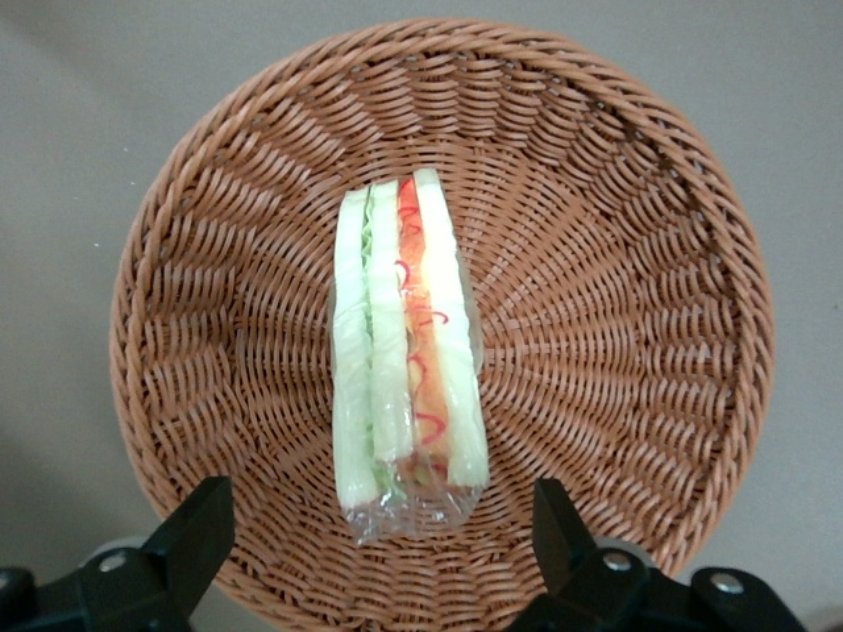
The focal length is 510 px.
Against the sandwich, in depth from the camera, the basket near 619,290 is farther.
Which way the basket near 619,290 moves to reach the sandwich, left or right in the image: left.
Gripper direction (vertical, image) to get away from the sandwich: down.
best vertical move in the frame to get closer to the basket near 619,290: up
